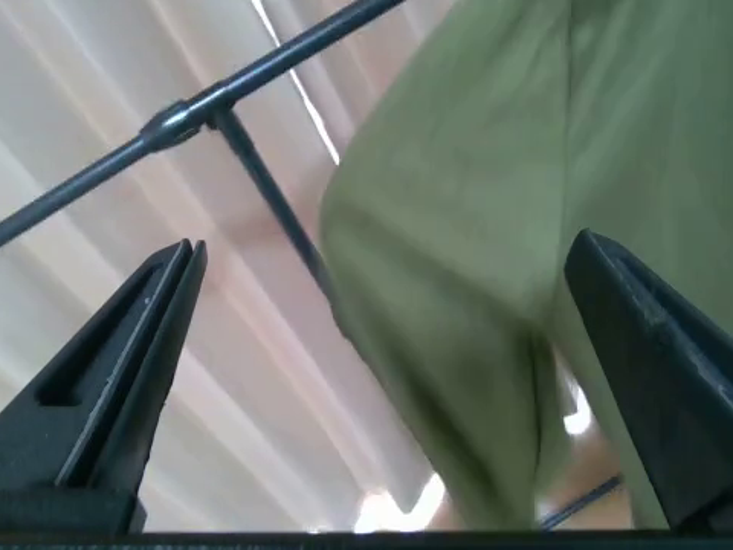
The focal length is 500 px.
Range to the surface at [324, 64]? -> 669 mm
Quick one: depth of the surface at [153, 232]? -> 746 mm
Judging from the image, how far is the surface at [153, 232] from the surface at [226, 213]? -> 117 mm
Depth reading at the surface at [216, 471]? -> 1010 mm
Depth comparison between the surface at [226, 213] and the surface at [342, 475]: which is farther? -> The surface at [342, 475]
Estimate how far from the lens the surface at [387, 443] is. -> 1113 mm
